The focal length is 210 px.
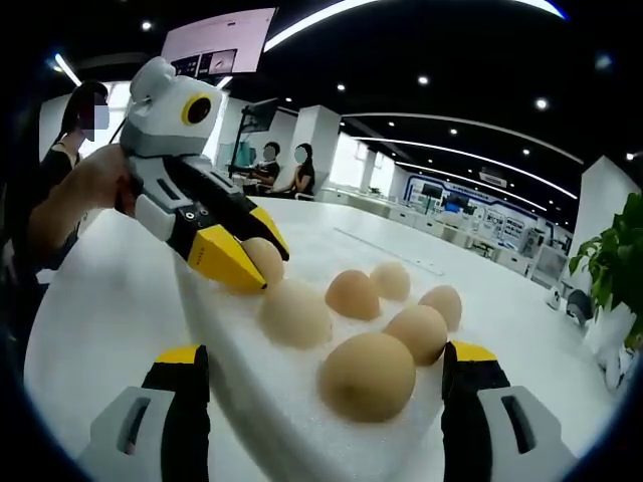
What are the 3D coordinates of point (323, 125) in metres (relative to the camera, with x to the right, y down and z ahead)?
(-0.033, -2.692, 4.033)

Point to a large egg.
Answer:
[367,377]

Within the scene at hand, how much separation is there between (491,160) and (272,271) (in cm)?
575.2

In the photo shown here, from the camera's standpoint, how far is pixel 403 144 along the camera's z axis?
512.6 centimetres

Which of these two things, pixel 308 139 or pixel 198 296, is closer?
pixel 198 296

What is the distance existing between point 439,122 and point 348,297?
15.706ft

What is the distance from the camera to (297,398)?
0.229ft

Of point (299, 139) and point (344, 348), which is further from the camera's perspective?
point (299, 139)

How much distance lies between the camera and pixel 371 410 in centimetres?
6.2

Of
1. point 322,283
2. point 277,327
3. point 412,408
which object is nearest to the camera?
point 412,408

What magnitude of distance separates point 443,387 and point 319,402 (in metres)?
0.058

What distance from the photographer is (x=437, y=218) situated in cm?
244.3

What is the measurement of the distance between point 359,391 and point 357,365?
0.011 meters

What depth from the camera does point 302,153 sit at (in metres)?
2.342

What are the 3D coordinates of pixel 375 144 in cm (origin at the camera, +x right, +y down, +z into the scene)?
(145.8, -303.1, 545.6)

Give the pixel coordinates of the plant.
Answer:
[613,261]

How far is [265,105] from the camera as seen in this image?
152.0 centimetres

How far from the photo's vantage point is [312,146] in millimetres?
4096

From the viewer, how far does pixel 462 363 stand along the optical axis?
7.0 centimetres
